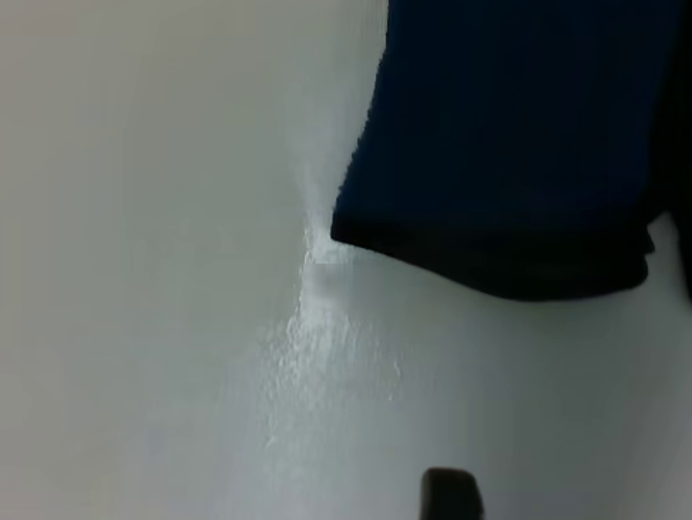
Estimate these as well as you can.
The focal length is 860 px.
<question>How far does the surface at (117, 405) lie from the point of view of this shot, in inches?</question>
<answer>11.6 inches</answer>
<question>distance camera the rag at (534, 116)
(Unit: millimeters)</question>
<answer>275 millimeters</answer>
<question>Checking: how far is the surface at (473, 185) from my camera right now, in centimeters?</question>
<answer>27.5 centimeters</answer>
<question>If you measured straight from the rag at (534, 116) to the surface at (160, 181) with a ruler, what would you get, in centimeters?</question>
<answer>12.4 centimeters</answer>
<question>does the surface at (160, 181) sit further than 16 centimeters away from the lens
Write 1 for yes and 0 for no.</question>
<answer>1</answer>
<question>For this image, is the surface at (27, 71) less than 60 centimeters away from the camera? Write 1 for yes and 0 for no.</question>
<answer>1</answer>
